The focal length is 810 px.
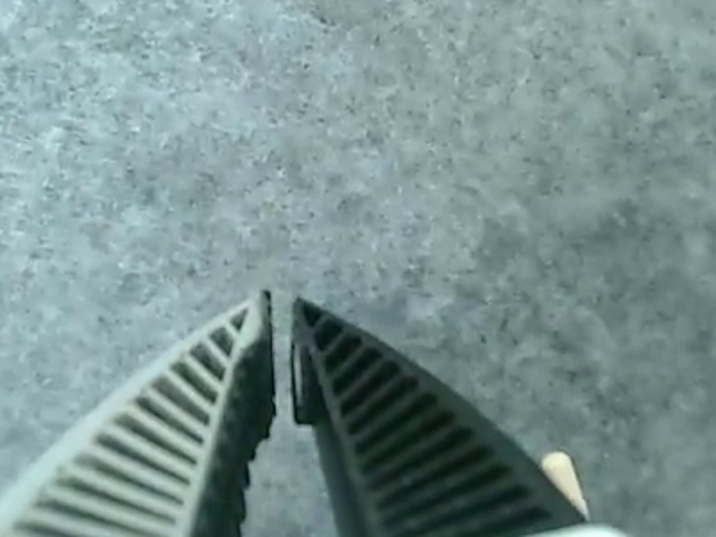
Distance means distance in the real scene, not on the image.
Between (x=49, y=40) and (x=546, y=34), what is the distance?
0.099 m

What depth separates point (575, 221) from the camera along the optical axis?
0.547ft

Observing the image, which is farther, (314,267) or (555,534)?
(314,267)

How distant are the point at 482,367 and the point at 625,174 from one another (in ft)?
0.163

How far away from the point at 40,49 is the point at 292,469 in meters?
0.094

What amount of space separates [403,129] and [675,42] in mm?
61

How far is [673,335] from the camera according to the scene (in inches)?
6.71

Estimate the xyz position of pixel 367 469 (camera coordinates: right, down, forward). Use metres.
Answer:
(0.001, 0.022, 0.093)

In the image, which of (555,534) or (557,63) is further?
(557,63)

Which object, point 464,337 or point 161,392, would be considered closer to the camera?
point 161,392

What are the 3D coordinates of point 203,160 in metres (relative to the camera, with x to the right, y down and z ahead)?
(-0.030, -0.021, 0.158)

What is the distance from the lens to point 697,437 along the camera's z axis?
172mm

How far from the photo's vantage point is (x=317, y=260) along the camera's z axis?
0.160 metres

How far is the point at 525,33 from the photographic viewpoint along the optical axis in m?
0.164

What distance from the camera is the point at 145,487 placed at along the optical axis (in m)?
0.090

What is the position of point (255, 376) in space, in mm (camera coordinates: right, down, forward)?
(-15, 15, 116)

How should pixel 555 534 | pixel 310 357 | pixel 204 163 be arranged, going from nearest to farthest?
1. pixel 555 534
2. pixel 310 357
3. pixel 204 163

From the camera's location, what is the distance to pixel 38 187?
0.508 ft

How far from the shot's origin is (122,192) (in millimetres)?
156

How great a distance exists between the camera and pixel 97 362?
0.157 metres

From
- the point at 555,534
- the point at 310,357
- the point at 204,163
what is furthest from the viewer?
the point at 204,163

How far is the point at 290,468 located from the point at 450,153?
6.9cm

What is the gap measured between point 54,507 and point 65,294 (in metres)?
0.076
